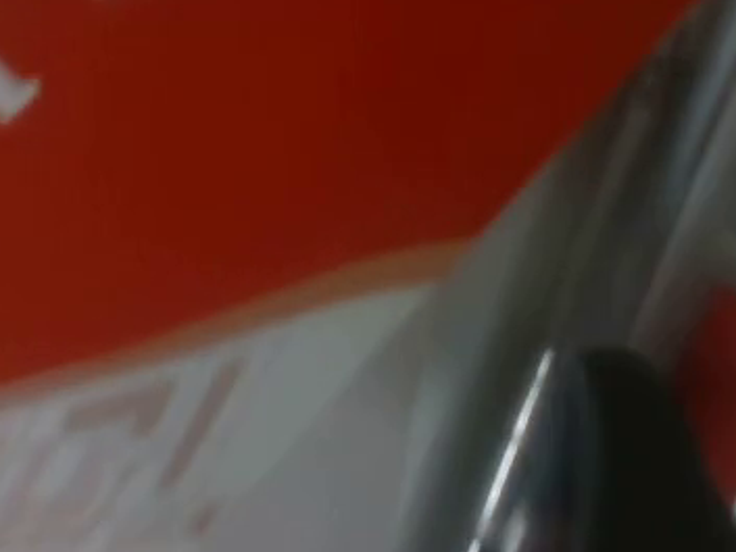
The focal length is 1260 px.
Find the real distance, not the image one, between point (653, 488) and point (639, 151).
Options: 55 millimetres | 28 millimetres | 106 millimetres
55 millimetres
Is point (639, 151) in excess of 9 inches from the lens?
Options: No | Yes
No
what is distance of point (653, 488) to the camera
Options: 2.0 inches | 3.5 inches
3.5 inches
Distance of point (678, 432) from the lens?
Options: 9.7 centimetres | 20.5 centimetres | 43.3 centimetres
9.7 centimetres
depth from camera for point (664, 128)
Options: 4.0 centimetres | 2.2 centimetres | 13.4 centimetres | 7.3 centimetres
13.4 centimetres
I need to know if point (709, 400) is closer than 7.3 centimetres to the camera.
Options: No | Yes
No
